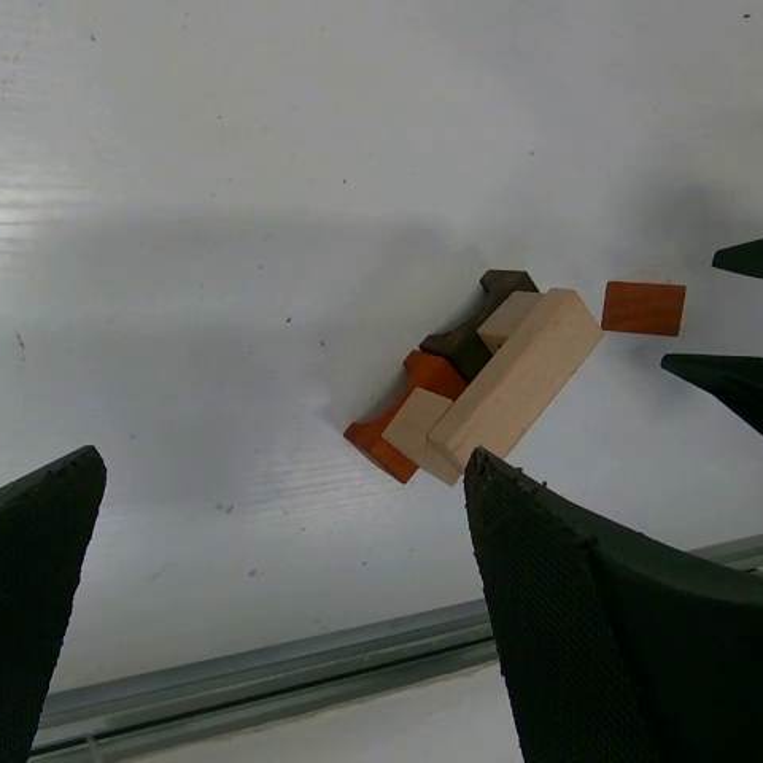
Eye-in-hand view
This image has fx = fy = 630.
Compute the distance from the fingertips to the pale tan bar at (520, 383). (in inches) 6.0
